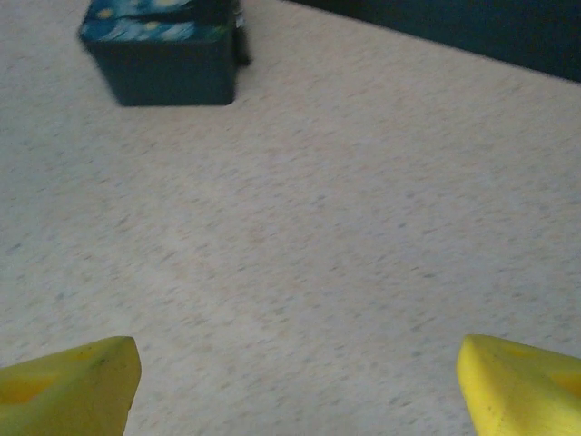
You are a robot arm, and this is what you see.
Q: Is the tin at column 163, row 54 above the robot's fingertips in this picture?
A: yes
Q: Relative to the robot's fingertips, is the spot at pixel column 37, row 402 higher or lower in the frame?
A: lower
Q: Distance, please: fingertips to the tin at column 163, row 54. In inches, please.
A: 12.0 in
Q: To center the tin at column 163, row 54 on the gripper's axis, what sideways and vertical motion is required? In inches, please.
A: left: 4.5 in, up: 2.6 in
